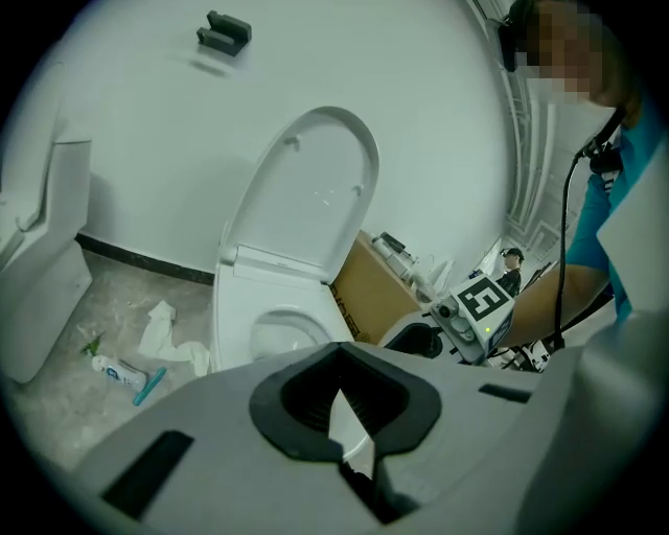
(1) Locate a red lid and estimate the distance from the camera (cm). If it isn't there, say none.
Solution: none
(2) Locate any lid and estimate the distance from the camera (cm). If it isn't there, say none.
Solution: (305, 196), 43.9 cm
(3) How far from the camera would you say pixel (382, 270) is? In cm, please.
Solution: 50.0 cm
